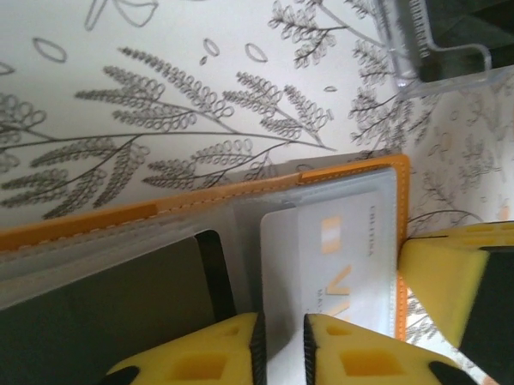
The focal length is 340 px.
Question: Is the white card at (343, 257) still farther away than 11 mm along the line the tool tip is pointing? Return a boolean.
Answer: True

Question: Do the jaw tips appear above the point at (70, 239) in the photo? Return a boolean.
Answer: False.

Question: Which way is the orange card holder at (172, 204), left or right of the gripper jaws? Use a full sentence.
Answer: To grasp the orange card holder at (172, 204), the jaws have to slide left.

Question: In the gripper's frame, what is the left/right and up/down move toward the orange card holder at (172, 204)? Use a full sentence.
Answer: To line the gripper up with the orange card holder at (172, 204) in its own frame, it should move 2.8 cm to the left and 3.6 cm up.

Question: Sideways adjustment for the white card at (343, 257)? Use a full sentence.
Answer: To be in line with the white card at (343, 257), the fingertips should slide 2.0 cm to the right.

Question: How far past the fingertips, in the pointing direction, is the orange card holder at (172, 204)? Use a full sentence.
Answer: The gripper's remaining advance to be level with the orange card holder at (172, 204) is 0.5 cm.

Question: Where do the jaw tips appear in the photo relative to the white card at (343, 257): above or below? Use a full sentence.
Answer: The jaw tips appear below the white card at (343, 257) in the photo.

